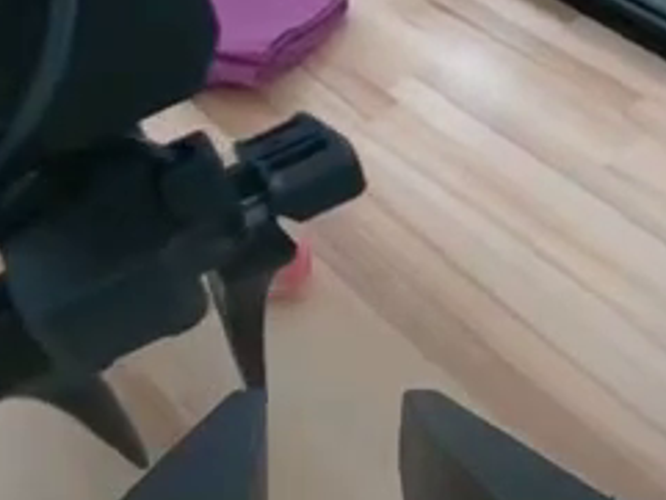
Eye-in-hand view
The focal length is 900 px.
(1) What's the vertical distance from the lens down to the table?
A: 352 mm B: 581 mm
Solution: A
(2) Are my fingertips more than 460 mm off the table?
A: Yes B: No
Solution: B
